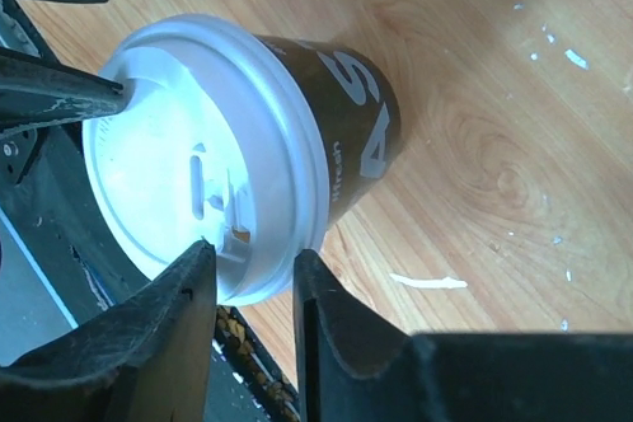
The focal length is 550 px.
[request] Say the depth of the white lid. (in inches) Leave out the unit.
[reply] 5.8
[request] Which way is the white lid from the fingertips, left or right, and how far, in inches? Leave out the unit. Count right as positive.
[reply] -0.6
